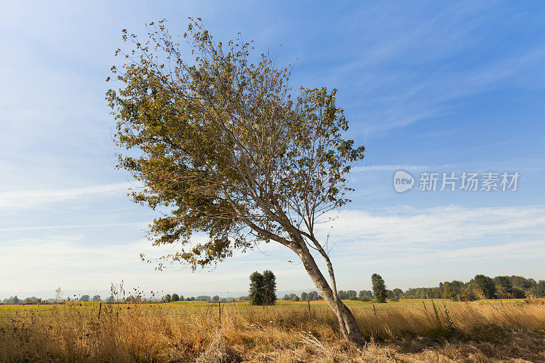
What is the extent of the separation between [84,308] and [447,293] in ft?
298

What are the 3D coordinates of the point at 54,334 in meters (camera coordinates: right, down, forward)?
(-5.71, 4.01, 7.42)

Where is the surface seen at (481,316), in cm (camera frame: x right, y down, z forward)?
(892, 574, 1209)

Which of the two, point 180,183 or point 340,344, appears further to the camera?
point 180,183

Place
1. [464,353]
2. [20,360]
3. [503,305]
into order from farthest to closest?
1. [503,305]
2. [464,353]
3. [20,360]

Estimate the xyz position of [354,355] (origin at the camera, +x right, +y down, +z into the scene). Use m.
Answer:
(2.16, 4.56, 7.46)

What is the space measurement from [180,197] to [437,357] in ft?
30.7

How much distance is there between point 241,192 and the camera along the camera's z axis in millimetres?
10250

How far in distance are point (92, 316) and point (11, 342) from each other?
1674 millimetres

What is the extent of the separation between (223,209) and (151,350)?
16.1ft

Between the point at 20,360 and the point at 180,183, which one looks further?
the point at 180,183

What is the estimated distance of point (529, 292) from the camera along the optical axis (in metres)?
15.7

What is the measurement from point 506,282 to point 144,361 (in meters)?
102

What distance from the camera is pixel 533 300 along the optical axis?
1533 centimetres

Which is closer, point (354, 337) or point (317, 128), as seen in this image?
point (354, 337)

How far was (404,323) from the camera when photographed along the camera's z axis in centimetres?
1062

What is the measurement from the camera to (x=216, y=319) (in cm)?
1027

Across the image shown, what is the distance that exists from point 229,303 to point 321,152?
8439 millimetres

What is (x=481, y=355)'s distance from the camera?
762 centimetres

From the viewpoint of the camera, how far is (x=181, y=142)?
10.2 metres

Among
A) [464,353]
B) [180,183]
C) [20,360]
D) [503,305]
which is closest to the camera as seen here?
[20,360]

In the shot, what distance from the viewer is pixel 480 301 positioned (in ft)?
48.4

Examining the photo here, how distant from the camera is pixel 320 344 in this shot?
7.80m
